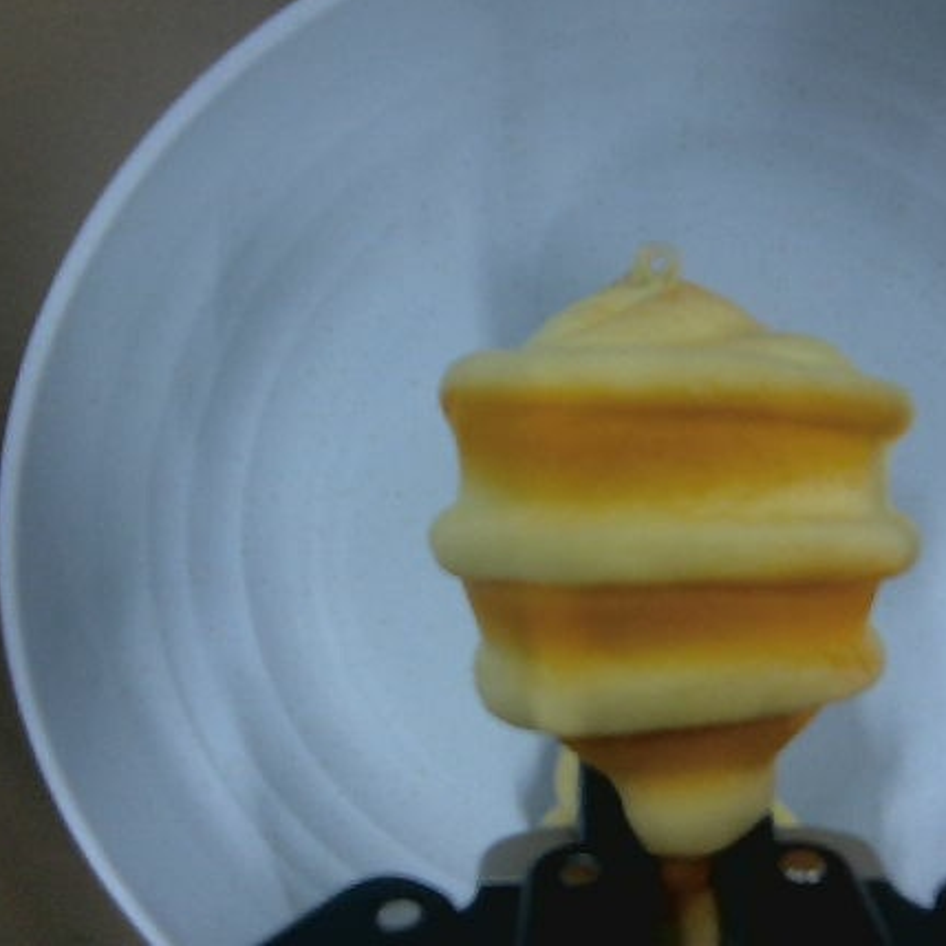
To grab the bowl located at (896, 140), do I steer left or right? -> right
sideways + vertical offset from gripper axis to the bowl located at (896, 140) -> right 36 mm; up 100 mm
